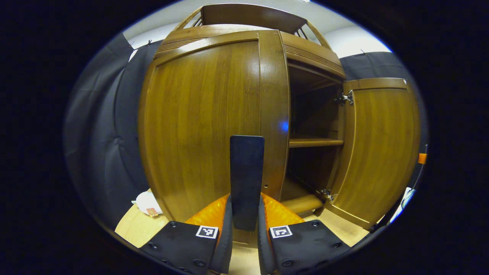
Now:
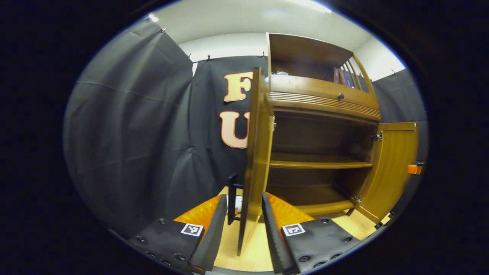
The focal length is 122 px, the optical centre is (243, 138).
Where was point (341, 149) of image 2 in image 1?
[291, 125]
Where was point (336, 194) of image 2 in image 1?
[296, 188]
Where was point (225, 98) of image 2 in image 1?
hidden
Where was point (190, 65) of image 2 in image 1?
[129, 52]
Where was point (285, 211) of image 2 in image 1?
on the gripper
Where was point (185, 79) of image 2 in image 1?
[118, 66]
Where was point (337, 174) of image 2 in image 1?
[290, 159]
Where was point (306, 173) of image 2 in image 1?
hidden
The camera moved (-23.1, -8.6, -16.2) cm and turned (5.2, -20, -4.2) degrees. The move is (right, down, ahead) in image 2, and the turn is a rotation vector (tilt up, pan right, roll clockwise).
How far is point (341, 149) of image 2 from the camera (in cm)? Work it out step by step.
In image 1: (291, 125)
Lens distortion: too large to triangulate
Estimated depth: about 65.3 cm
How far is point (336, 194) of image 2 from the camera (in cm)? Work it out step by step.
In image 1: (296, 188)
Lens distortion: too large to triangulate
Estimated depth: about 53.9 cm
